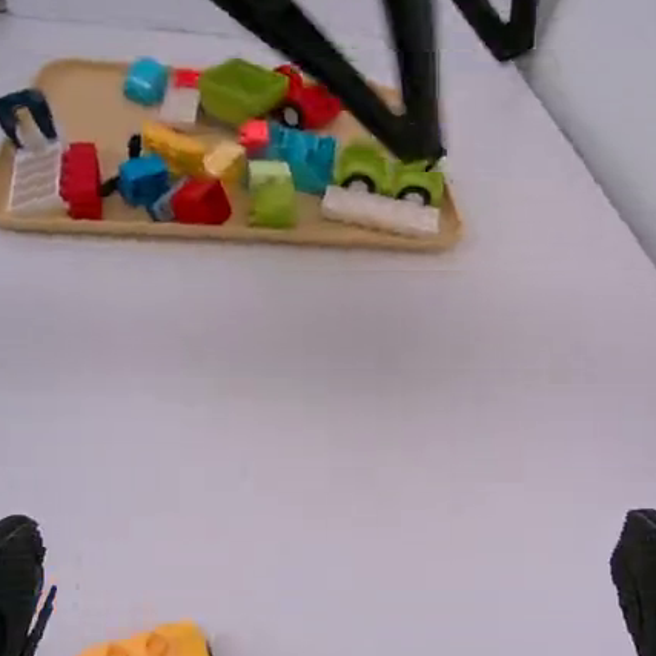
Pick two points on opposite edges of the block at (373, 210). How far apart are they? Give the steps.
Real size ≈ 9.6 cm
Edge pixels: (323, 200), (439, 225)
Size in the image = √((439 − 323)² + (225 − 200)²) = 119 px
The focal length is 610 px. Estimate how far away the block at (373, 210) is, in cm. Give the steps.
Distance from the camera = focal length × real size ÷ size in the image = 610 × 9.6 ÷ 119 = 49.2 cm
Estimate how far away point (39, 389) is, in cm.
35.0
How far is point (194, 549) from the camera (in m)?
0.299
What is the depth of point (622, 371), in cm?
43.0
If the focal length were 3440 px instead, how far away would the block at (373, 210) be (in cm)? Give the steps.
Distance from the camera = focal length × real size ÷ size in the image = 3440 × 9.6 ÷ 119 = 277.5 cm
